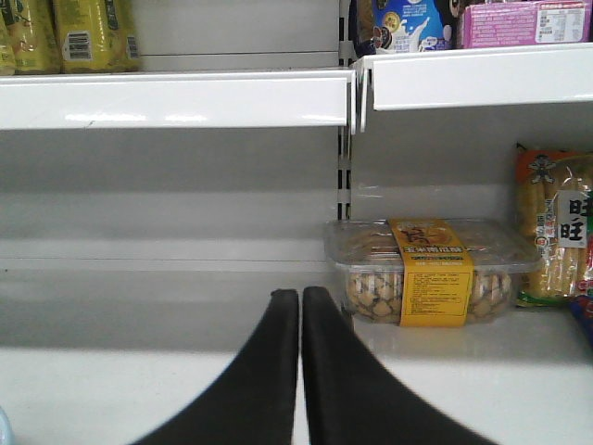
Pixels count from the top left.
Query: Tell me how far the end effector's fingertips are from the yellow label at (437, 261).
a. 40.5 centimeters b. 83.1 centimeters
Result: a
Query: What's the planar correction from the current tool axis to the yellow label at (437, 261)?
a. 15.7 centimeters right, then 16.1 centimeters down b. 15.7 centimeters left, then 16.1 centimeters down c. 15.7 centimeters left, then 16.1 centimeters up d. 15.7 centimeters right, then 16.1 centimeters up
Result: a
